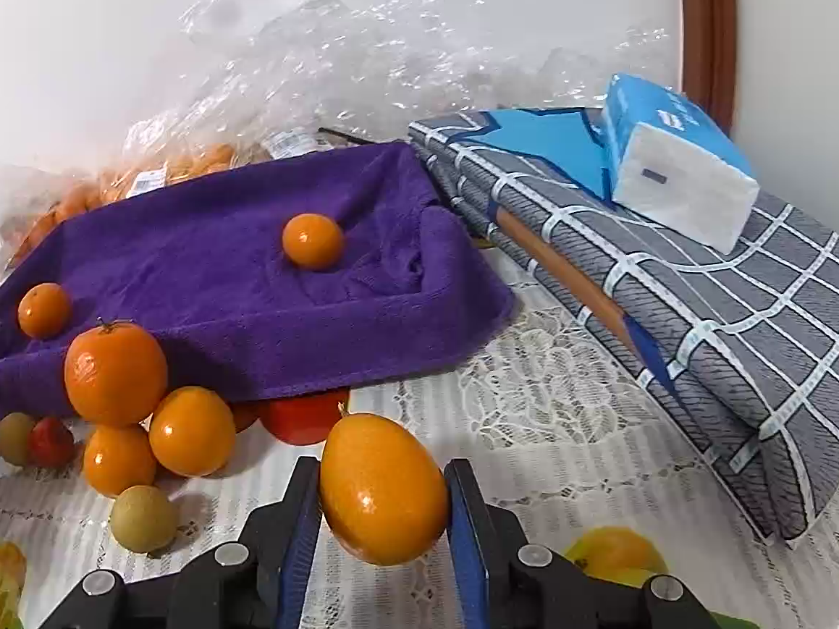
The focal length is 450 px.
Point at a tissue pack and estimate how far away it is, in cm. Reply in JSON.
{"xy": [676, 161], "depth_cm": 18.5}
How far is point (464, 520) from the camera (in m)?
0.093
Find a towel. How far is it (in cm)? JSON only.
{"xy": [245, 270], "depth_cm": 25.6}
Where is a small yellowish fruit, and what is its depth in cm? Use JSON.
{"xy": [143, 518], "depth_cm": 12.8}
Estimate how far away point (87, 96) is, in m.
0.386
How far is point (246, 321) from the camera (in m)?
0.165
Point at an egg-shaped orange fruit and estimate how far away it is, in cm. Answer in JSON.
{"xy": [382, 490], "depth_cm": 10.1}
